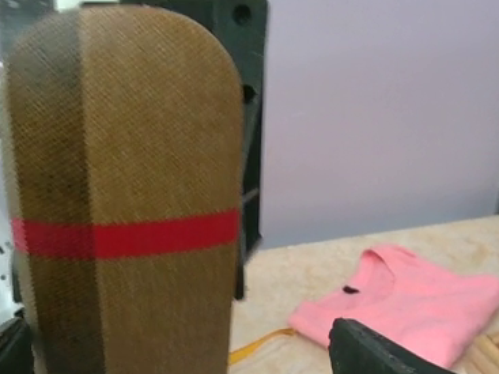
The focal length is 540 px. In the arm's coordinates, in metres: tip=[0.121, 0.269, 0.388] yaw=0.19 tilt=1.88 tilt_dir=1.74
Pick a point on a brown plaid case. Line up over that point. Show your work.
Brown plaid case: at (121, 117)
Spot straight below the gripper: (185, 329)
Gap right in the picture ≈ -0.012 m
Gap up in the picture ≈ 0.005 m
Picture right, in the arm's axes = (cos(yaw), sin(yaw)) = (cos(0.19), sin(0.19)) = (0.982, 0.189)
Picture up, in the arm's axes = (-sin(yaw), cos(yaw)) = (-0.189, 0.982)
Move = gap right × picture right + gap up × picture up = -0.012 × (0.982, 0.189) + 0.005 × (-0.189, 0.982) = (-0.013, 0.003) m
Target = tip + move = (0.121, 0.269) + (-0.013, 0.003) = (0.108, 0.272) m
Distance to move = √((-0.013)² + 0.003²) = 0.013 m
Lined up before moving (within 0.02 m)? 0.013 < 0.02, so yes
